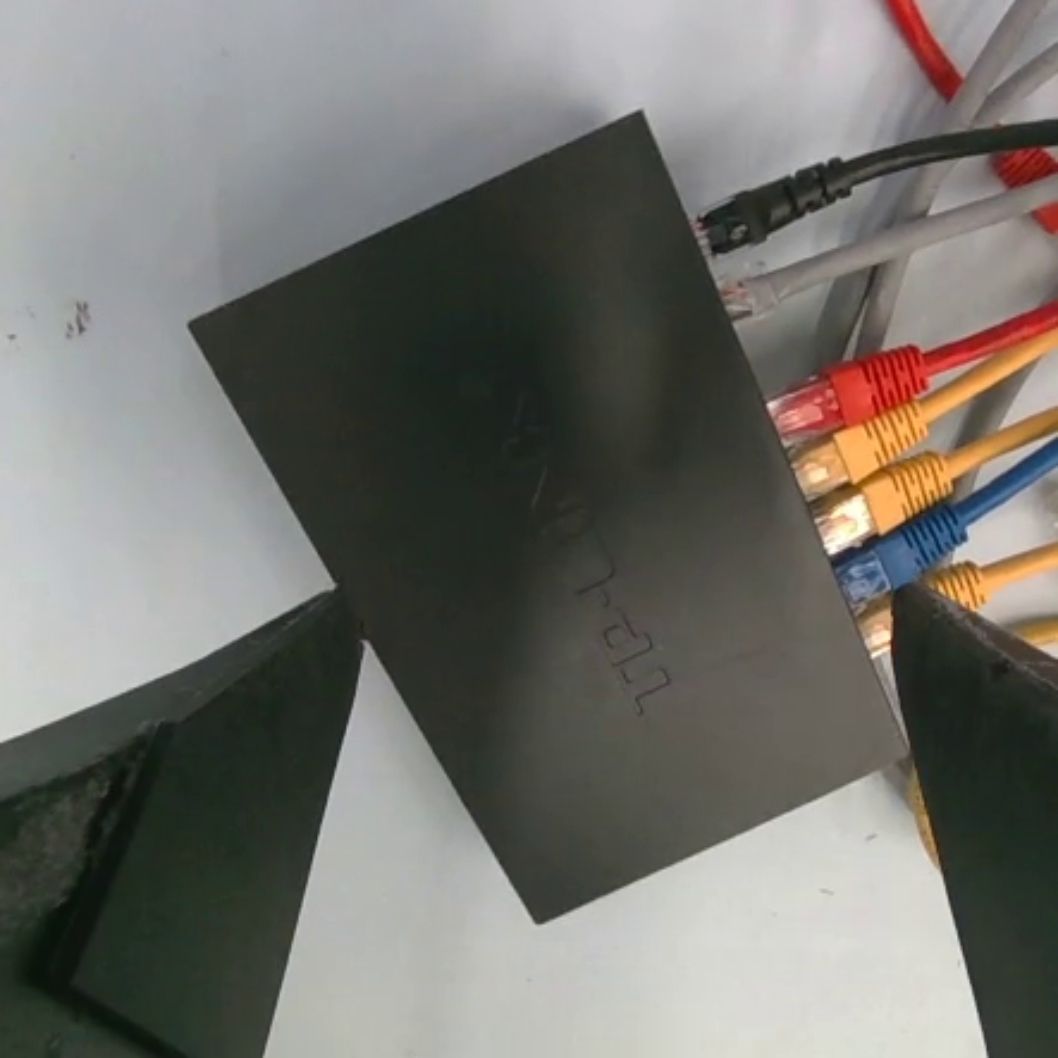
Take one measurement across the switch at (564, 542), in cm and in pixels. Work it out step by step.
Real size ≈ 15.1 cm
Edges: (414, 217), (705, 848)
Size in pixels = sqrt((705 - 414)^2 + (848 - 217)^2) = 695 px
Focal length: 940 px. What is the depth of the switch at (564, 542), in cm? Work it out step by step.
Depth = focal length * real size / size in pixels = 940 * 15.1 / 695 = 20.4 cm
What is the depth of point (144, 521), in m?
0.210
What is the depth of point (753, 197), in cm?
19.2
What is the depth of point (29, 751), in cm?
8.5
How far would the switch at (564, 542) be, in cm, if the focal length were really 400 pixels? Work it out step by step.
Depth = focal length * real size / size in pixels = 400 * 15.1 / 695 = 8.7 cm
